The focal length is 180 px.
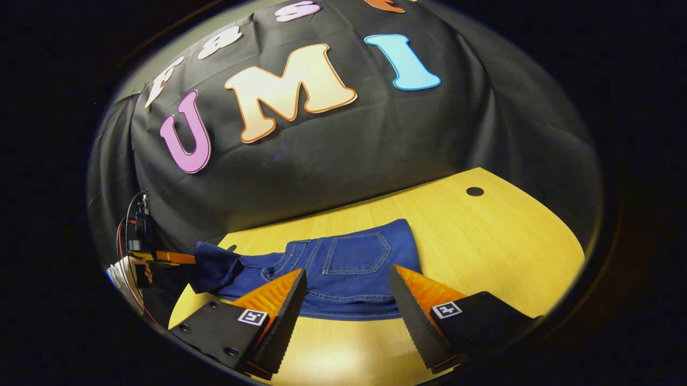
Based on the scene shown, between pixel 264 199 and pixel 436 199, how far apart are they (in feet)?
1.76

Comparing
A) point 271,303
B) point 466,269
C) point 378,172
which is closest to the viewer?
point 271,303

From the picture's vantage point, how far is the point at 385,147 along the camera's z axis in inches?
18.24

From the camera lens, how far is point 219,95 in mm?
349

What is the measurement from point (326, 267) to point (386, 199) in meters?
0.31

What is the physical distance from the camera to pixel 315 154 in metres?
0.47

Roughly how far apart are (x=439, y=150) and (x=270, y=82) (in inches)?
22.64

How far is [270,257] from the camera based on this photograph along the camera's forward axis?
0.38m

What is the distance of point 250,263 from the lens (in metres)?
0.38

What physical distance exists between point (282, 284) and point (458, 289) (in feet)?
0.85

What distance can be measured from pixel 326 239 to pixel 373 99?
43.5 centimetres

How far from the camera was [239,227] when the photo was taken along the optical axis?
616mm

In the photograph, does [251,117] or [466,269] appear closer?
[466,269]

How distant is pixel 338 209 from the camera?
1.838ft

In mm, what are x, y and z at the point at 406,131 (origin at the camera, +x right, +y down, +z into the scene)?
(178, -217, 440)

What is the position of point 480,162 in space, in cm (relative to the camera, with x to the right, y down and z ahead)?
(51.8, -14.9, 48.9)

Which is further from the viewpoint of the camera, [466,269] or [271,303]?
[466,269]

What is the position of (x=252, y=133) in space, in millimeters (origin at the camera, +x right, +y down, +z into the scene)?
(-272, -213, 422)

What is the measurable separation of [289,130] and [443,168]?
0.50 metres

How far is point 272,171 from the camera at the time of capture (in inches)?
19.04

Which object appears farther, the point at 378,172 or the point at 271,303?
the point at 378,172

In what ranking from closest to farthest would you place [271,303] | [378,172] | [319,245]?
1. [271,303]
2. [319,245]
3. [378,172]

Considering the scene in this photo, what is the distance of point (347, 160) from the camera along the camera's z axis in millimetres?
478
